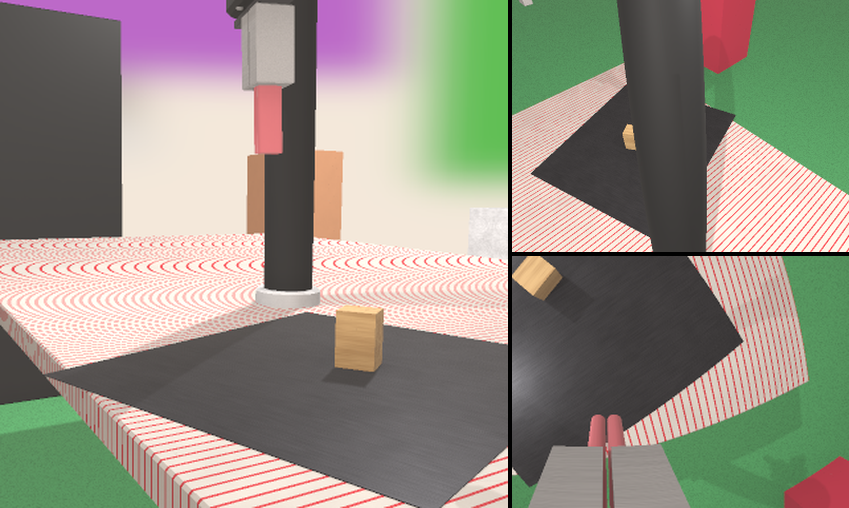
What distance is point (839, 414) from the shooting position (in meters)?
1.352

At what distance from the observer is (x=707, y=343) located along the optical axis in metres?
0.335

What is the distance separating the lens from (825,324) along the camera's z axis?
1.216m

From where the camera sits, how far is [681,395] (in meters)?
0.339

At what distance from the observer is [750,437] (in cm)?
119.7

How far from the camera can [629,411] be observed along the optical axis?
32.4 cm

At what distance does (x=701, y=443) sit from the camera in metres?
1.132

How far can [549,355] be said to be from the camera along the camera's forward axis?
28.6 centimetres
